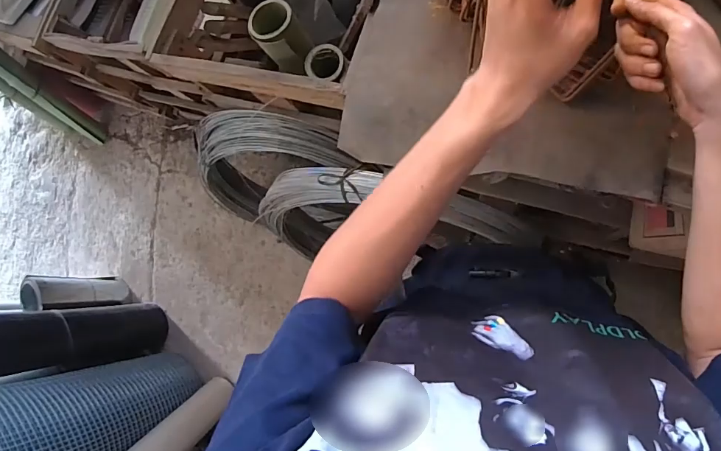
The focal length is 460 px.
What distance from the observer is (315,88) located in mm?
744

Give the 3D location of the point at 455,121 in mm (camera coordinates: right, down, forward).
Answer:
(65, -72, 304)

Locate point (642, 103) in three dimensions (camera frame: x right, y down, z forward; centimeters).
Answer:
(30.9, -13.4, 41.9)

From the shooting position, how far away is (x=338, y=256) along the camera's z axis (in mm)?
353

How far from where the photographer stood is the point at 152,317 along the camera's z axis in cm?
157.1

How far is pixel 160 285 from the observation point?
173.0 cm

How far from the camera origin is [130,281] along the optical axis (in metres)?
1.774

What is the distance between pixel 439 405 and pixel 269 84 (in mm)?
670

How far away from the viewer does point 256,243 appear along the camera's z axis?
164.7 centimetres

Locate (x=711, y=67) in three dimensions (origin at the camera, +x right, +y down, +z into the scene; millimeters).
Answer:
(225, -101, 217)

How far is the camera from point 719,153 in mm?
245

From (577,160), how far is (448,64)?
176 mm

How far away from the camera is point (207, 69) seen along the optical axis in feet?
2.649

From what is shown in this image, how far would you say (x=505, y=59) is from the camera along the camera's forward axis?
26.8 cm

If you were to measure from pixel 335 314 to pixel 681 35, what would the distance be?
322 millimetres
